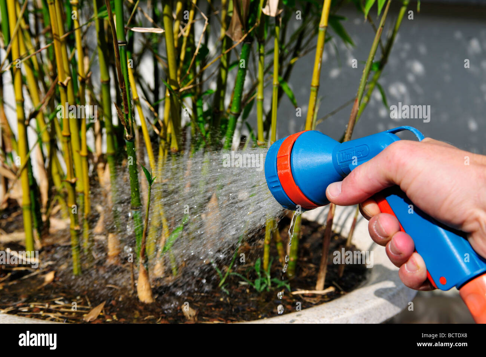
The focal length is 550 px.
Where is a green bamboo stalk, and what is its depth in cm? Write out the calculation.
Pixel: (275, 82)
Endpoints: (272, 143), (278, 15)
Size in the image = sqrt((278 - 272)^2 + (143 - 15)^2) = 128 px
Actual size: about 14.7 cm
Distance = focal length * actual size / size in the image = 550 * 14.7 / 128 = 63.2 cm
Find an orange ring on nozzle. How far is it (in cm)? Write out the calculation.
Pixel: (288, 174)
Endpoints: (283, 140), (303, 208)
Size in the image = sqrt((303 - 283)^2 + (208 - 140)^2) = 71 px
Actual size: about 6.4 cm
Distance = focal length * actual size / size in the image = 550 * 6.4 / 71 = 49.6 cm
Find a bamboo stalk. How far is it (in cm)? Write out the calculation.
Pixel: (142, 260)
Endpoints: (143, 301), (146, 170)
Size in the image = sqrt((146 - 143)^2 + (301 - 170)^2) = 131 px
Actual size: about 15.0 cm
Distance = focal length * actual size / size in the image = 550 * 15.0 / 131 = 63.0 cm
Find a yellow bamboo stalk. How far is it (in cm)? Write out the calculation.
Pixel: (142, 119)
Endpoints: (128, 66), (154, 172)
Size in the image = sqrt((154 - 128)^2 + (172 - 66)^2) = 109 px
Actual size: about 12.2 cm
Distance = focal length * actual size / size in the image = 550 * 12.2 / 109 = 61.6 cm
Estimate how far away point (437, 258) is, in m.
0.469
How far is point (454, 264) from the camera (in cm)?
45.6
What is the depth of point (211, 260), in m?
0.660
